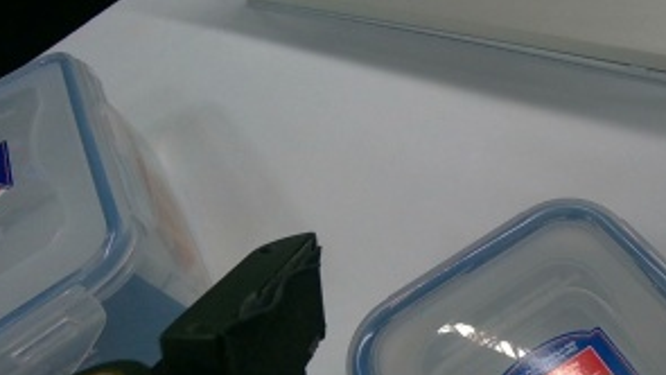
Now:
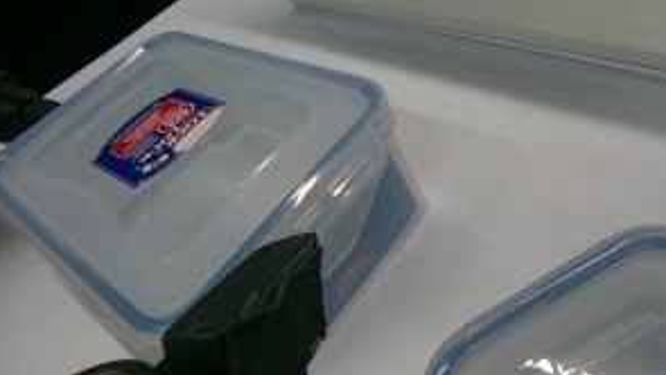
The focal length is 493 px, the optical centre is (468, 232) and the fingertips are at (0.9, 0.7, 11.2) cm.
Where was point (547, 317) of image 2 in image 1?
[465, 286]
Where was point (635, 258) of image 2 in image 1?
[547, 229]
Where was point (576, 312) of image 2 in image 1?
[491, 280]
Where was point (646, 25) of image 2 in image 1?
[580, 17]
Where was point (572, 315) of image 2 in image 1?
[487, 283]
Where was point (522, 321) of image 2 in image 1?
[442, 291]
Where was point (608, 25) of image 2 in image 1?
[545, 17]
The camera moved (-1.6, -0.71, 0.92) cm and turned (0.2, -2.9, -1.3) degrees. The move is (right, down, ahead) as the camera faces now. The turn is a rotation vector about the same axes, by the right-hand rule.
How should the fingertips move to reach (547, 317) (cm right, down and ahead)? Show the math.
In image 1: (465, 286)
Lens distortion: small
With the camera's turn undone = (465, 286) rotated by (-0.2, 2.9, 1.3) degrees = (489, 288)
Parallax in x = 489 - 547 = -58 px
Pixels from centre = 489 - 468 = 21 px
Depth = (focal length * move right - pixels from centre * move ahead) / parallax = (493 * (-1.6) - 21 * 0.92) / (-58) = (-788.8 - 19.32) / (-58) = -808.12 / (-58) = 13.9 cm
Right of the camera = (x - centre x) * depth / focal length = (547 - 468) * 13.9 / 493 = 2.2 cm
Down from the camera = (y - centre y) * depth / focal length = (317 - 232) * 13.9 / 493 = 2.4 cm
Offset = (right, down, depth) - fingertips = (2.2, 2.4, 13.9) - (0.9, 0.7, 11.2) = (1.3, 1.7, 2.7) cm
Between the fingers? no
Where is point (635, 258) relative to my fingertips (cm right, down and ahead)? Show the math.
In image 1: (547, 229)
Lens distortion: small
With the camera's turn undone = (547, 229) rotated by (-0.2, 2.9, 1.3) degrees = (573, 233)
Parallax in x = 573 - 635 = -62 px
Pixels from centre = 573 - 468 = 105 px
Depth = (focal length * move right - pixels from centre * move ahead) / parallax = (493 * (-1.6) - 105 * 0.92) / (-62) = (-788.8 - 96.6) / (-62) = -885.4 / (-62) = 14.3 cm
Right of the camera = (x - centre x) * depth / focal length = (635 - 468) * 14.3 / 493 = 4.8 cm
Down from the camera = (y - centre y) * depth / focal length = (258 - 232) * 14.3 / 493 = 0.8 cm
Offset = (right, down, depth) - fingertips = (4.8, 0.8, 14.3) - (0.9, 0.7, 11.2) = (3.9, 0.1, 3.1) cm
Between the fingers? no
